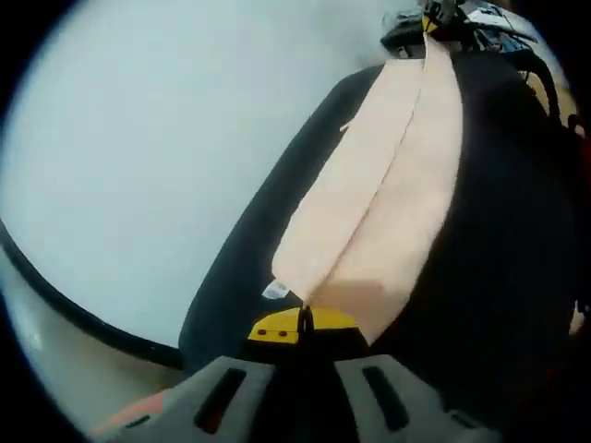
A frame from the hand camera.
Depth reading at point 195,183 in centimeters?
Approx. 44.1 centimetres.

I'm trying to tell which is farther from the camera, point 272,160 or the spot at 157,157.
Point 272,160.

What distance separates point 265,70 from the camera in centimeters?
Approx. 46.1 centimetres.

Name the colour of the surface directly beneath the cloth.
Black

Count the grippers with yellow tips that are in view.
There are two grippers with yellow tips.

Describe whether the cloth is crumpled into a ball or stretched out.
The cloth is stretched out lengthwise, with a fold line running along it.

